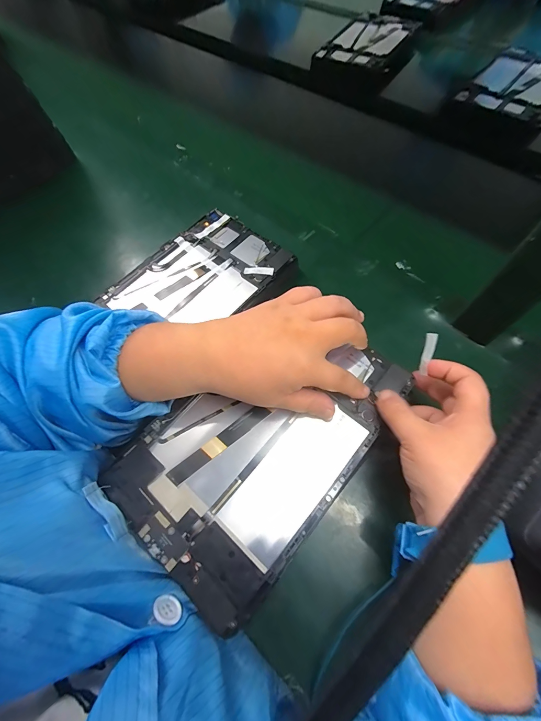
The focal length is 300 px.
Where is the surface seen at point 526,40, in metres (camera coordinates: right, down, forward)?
(0.656, -0.820, 0.779)

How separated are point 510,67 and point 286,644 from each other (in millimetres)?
920

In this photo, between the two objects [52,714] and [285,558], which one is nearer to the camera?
[52,714]

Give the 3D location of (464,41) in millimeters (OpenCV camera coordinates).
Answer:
(511, -841, 801)

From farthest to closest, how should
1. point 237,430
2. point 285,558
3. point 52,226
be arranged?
point 52,226 > point 237,430 > point 285,558

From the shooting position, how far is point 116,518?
207 millimetres

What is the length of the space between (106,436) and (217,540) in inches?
4.74

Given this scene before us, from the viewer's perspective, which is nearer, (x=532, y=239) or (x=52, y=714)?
(x=52, y=714)

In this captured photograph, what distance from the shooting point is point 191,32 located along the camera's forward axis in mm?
936

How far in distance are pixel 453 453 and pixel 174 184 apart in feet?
1.746

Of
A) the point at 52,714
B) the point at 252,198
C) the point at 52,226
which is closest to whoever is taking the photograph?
the point at 52,714

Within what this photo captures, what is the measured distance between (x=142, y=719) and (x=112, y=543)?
0.083 m

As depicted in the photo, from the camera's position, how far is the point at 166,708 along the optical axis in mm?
149

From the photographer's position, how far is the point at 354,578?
9.80 inches

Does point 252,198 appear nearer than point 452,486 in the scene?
No

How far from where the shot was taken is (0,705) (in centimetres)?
12.6

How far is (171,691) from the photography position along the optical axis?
15.7 cm

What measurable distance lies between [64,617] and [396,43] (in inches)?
40.06

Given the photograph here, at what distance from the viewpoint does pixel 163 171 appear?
0.487 m

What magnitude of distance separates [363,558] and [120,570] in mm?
186

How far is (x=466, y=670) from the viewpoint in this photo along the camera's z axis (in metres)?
0.155

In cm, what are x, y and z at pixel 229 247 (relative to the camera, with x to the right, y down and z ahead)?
(-5.2, -14.3, 38.4)

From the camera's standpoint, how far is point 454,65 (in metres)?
0.844
